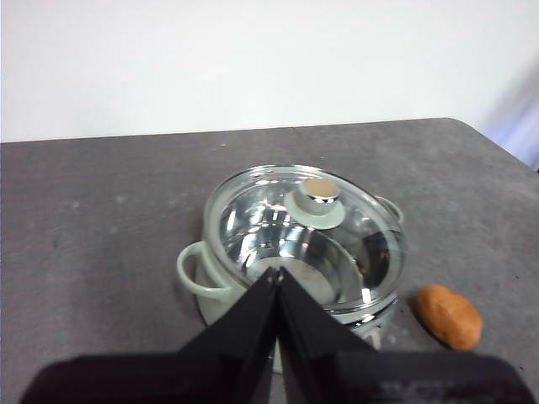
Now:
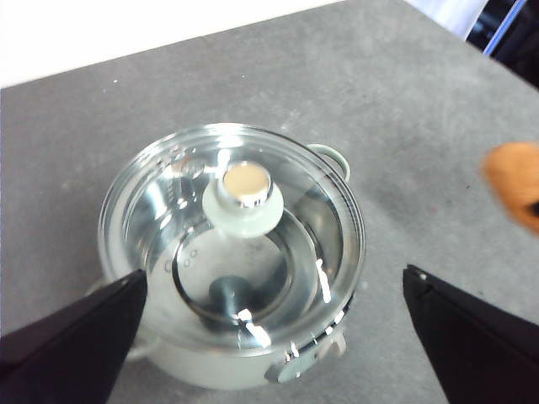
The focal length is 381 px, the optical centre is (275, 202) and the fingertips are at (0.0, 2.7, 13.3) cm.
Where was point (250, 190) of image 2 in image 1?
[322, 194]
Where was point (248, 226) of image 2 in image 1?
[315, 222]
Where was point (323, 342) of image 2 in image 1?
[363, 330]
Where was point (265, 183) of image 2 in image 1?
[334, 192]
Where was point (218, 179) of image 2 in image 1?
[300, 185]
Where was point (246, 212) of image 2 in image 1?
[315, 211]
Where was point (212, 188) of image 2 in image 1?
[293, 194]
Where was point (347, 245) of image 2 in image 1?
[392, 266]
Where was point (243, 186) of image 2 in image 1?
[318, 191]
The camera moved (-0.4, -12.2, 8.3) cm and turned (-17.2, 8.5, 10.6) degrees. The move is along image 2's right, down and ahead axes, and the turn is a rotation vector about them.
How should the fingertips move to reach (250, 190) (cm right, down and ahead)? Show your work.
Match in image 1: (322, 194)
Lens distortion: small
Without the rotation = (322, 194) rotated by (17.2, -8.5, -10.6) degrees = (253, 72)
Disparity in y = 72 - 190 = -118 px
Pixels from centre = 72 - 202 = -130 px
Depth = (focal length · move down - pixels from centre · move ahead) / disparity = (381 · (-12.2) - (-130) · 8.3) / (-118) = (-4648.2 - (-1079)) / (-118) = -3569.2 / (-118) = 30.2 cm
Right of the camera = (x - centre x) · depth / focal length = (250 - 275) · 30.2 / 381 = -2.0 cm
Down from the camera = (y - centre y) · depth / focal length = (190 - 202) · 30.2 / 381 = -1.0 cm
From the fingertips = (right, down, depth) - fingertips = (-2.0, -1.0, 30.2) - (0.0, 2.7, 13.3) = (-2.0, -3.7, 16.9) cm
Between the fingers? no
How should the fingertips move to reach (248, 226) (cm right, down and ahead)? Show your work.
Match in image 1: (315, 222)
Lens distortion: small
Without the rotation = (315, 222) rotated by (17.2, -8.5, -10.6) degrees = (251, 104)
Disparity in y = 104 - 226 = -122 px
Pixels from centre = 104 - 202 = -98 px
Depth = (focal length · move down - pixels from centre · move ahead) / disparity = (381 · (-12.2) - (-98) · 8.3) / (-122) = (-4648.2 - (-813.4)) / (-122) = -3834.8 / (-122) = 31.4 cm
Right of the camera = (x - centre x) · depth / focal length = (248 - 275) · 31.4 / 381 = -2.2 cm
Down from the camera = (y - centre y) · depth / focal length = (226 - 202) · 31.4 / 381 = 2.0 cm
From the fingertips = (right, down, depth) - fingertips = (-2.2, 2.0, 31.4) - (0.0, 2.7, 13.3) = (-2.2, -0.7, 18.1) cm
Between the fingers? no
